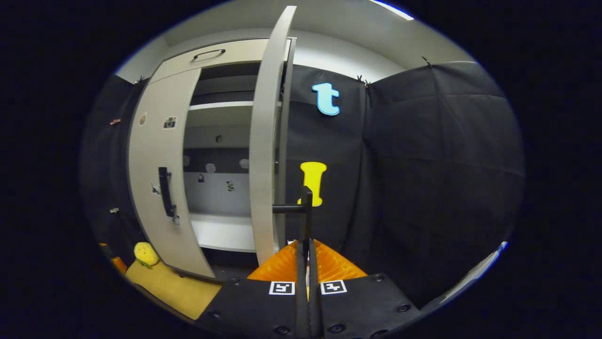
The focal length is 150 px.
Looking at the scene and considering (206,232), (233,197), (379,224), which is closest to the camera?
(206,232)

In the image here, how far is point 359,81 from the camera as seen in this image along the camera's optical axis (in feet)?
2.484

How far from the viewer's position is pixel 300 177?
28.71 inches

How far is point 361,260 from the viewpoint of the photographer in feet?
2.393

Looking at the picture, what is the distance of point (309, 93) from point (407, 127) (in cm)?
53.2

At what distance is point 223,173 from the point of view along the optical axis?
1.623 ft

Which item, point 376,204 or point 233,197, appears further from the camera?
point 376,204

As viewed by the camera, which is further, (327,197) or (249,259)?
(327,197)

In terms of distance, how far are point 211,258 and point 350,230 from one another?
768 millimetres

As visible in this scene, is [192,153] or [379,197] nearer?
[192,153]

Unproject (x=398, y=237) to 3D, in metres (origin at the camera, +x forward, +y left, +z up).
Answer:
(0.562, -0.467, -0.352)

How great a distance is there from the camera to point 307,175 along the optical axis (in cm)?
72.3

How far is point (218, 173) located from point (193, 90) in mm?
354

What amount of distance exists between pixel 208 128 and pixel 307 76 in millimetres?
607

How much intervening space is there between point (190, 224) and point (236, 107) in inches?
12.40

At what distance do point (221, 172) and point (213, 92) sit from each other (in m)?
0.363

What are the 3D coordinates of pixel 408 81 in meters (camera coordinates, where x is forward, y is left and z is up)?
(0.514, -0.584, 0.573)

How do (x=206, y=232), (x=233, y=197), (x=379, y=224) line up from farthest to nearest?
(x=379, y=224)
(x=233, y=197)
(x=206, y=232)

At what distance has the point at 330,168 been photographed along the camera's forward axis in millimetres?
770

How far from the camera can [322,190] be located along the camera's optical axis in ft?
2.535

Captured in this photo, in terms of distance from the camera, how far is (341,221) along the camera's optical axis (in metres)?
0.821

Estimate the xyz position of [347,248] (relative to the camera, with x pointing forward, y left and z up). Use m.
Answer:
(0.847, -0.298, -0.564)

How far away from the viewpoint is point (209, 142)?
468 mm
